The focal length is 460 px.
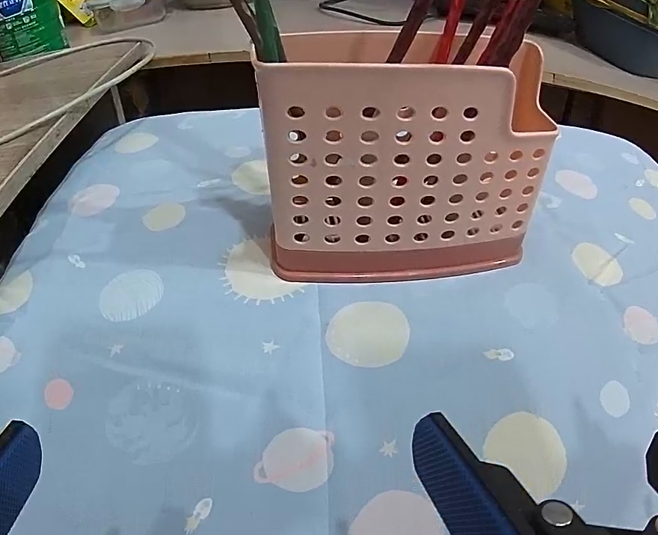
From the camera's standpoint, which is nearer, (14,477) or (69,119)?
(14,477)

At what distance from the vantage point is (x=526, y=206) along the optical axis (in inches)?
11.57

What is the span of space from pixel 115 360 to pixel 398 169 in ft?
0.65

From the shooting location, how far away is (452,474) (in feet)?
0.31

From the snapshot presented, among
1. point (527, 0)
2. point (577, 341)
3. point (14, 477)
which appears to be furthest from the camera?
point (577, 341)

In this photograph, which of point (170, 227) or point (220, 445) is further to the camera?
point (170, 227)

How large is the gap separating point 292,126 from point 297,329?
0.12m

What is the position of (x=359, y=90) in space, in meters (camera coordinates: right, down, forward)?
(0.018, -0.087, 0.217)

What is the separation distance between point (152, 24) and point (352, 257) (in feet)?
2.09

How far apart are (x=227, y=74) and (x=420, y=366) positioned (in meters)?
0.49

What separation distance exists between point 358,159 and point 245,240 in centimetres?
12.0

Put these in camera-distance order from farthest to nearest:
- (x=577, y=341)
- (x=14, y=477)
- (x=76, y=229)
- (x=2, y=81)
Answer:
1. (x=2, y=81)
2. (x=76, y=229)
3. (x=577, y=341)
4. (x=14, y=477)

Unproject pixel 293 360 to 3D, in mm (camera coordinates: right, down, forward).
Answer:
(-19, 53, 258)

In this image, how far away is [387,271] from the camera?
0.30m

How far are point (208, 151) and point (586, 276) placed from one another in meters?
0.35

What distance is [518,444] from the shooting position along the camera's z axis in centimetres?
22.4

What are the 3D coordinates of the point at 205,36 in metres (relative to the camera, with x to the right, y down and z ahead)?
(-0.164, -0.342, 0.599)

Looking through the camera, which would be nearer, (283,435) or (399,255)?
(283,435)

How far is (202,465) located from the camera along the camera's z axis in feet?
0.69

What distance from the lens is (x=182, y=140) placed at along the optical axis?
0.44 m

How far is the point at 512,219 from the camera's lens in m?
0.30

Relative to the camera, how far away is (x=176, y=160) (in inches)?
16.09

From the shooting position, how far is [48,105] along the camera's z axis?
0.38m
